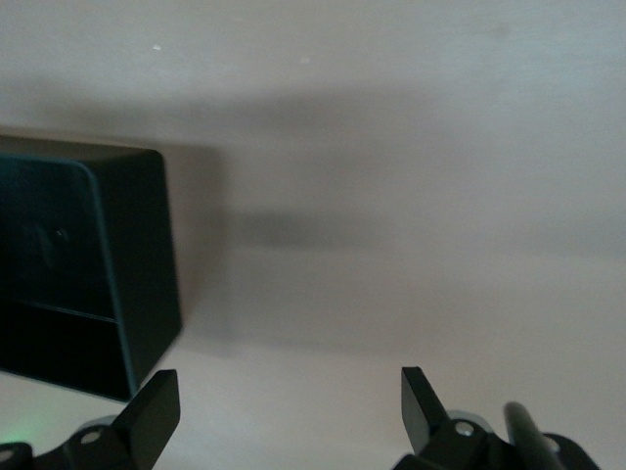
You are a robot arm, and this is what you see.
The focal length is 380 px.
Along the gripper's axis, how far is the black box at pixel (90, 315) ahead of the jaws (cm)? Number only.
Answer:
27.7
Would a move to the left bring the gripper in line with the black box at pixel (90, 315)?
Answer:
yes
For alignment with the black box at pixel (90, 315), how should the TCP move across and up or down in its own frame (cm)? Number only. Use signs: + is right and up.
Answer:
-25.3, -6.6
